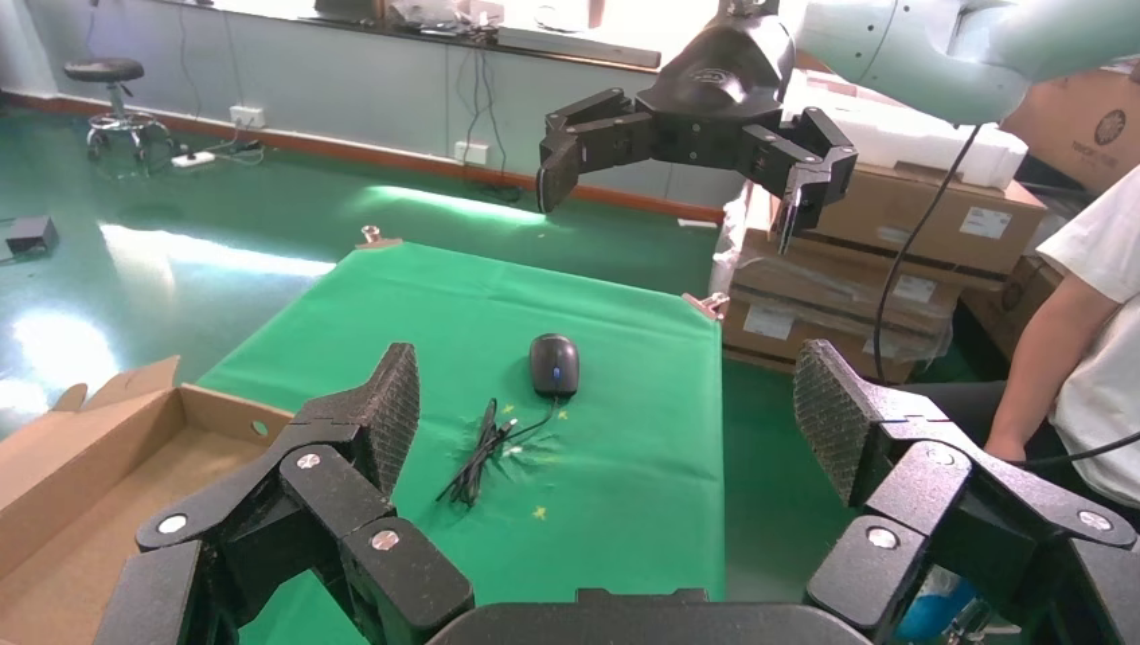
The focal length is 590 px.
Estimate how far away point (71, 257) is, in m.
2.265
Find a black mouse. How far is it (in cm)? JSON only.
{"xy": [553, 362], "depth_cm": 68.8}
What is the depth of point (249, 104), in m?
3.284
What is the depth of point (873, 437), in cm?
11.8
